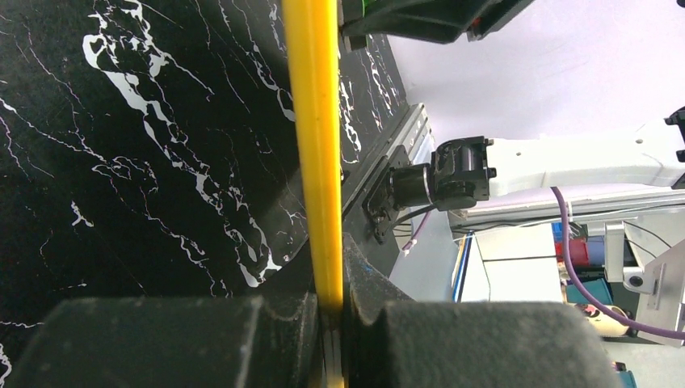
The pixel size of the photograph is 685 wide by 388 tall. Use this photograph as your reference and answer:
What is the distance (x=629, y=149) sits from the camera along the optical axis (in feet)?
1.260

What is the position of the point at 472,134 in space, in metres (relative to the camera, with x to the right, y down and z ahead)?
(0.291, -0.134, 0.745)

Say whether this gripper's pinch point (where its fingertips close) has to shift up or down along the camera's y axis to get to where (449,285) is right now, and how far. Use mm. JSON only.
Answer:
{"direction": "down", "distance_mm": 174}

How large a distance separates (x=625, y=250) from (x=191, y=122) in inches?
35.28

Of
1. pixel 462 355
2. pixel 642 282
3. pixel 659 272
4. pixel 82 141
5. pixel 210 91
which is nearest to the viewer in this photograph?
pixel 462 355

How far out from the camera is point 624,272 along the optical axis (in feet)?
2.541

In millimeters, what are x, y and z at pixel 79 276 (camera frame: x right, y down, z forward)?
(-134, 41, 180)

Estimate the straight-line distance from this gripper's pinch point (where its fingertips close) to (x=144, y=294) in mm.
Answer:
133

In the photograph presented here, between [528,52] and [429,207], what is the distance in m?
0.361

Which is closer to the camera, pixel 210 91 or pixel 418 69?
pixel 210 91

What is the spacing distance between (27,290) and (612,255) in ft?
3.139

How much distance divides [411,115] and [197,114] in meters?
0.511

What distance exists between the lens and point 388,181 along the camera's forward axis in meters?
0.519

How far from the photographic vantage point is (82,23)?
199 mm

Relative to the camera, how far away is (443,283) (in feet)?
2.338

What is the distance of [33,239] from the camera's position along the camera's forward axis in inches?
6.56

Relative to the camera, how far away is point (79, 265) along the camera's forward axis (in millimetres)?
181

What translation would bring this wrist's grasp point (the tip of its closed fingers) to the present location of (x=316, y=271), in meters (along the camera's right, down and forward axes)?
(-0.002, -0.001, -0.071)

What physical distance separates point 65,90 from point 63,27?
36mm

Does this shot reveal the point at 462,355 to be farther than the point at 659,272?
No

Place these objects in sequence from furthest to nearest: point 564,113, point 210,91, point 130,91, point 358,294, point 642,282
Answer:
1. point 642,282
2. point 564,113
3. point 210,91
4. point 130,91
5. point 358,294

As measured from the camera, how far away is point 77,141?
0.188 m

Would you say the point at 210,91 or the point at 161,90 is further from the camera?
the point at 210,91

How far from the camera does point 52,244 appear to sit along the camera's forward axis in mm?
173

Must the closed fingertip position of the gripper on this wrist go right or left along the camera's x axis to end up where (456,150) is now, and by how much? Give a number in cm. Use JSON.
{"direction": "right", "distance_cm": 16.2}

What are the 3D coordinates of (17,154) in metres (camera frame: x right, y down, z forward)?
(-0.153, -0.020, 0.166)
